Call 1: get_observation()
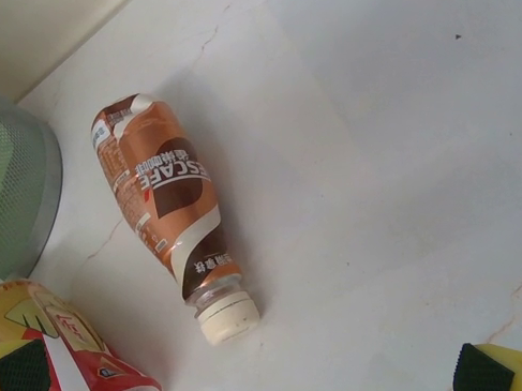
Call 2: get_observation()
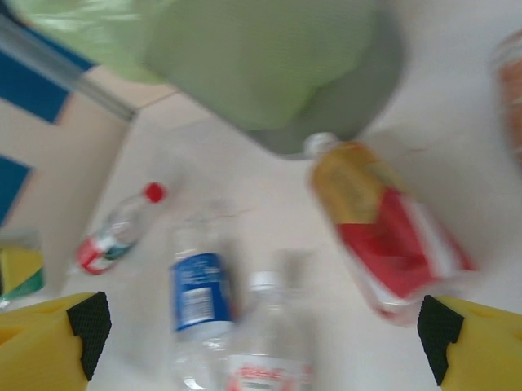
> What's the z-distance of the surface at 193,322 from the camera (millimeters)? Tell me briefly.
About 308 mm.
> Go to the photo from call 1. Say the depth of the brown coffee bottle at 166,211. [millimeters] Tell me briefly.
The brown coffee bottle at 166,211 sits about 236 mm away.
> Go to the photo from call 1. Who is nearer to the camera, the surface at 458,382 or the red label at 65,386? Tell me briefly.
The surface at 458,382 sits closer.
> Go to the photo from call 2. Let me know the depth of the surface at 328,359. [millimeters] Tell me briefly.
Around 266 mm.
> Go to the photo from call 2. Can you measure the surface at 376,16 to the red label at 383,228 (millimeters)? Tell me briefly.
Close to 183 mm.
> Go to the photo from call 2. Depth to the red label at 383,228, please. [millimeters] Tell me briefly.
It's about 216 mm away.
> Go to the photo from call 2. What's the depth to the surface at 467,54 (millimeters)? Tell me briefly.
It's roughly 302 mm from the lens.
